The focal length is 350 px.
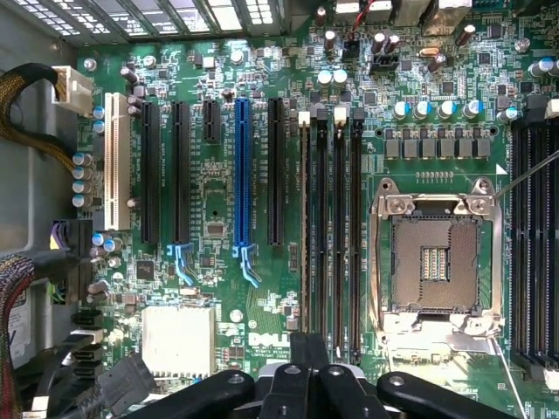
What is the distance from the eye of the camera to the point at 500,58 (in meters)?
0.203

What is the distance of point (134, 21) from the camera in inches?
8.03

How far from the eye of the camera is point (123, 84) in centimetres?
22.7

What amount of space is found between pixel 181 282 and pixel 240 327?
0.049 meters

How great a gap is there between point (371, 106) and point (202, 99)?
0.108 metres

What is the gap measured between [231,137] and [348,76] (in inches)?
3.23

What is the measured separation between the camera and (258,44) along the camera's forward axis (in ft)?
0.718

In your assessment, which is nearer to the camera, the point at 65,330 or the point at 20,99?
the point at 20,99

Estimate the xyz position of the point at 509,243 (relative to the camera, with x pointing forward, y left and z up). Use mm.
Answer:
(203, -138, -18)

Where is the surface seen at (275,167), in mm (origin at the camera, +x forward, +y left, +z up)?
(210, 2, 28)

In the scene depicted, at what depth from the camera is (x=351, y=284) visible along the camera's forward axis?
21.1 cm

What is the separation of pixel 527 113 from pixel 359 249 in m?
0.119

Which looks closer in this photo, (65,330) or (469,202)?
(469,202)

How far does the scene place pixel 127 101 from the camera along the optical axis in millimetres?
216

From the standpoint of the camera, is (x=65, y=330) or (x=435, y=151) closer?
(x=435, y=151)

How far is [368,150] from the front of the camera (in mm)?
212

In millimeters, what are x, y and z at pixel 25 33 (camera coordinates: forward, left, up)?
(201, 149, 106)

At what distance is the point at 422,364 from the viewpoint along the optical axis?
209 millimetres

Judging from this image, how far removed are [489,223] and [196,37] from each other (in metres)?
0.217

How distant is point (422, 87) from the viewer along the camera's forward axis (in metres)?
0.208

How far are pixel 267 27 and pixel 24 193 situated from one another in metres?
0.176
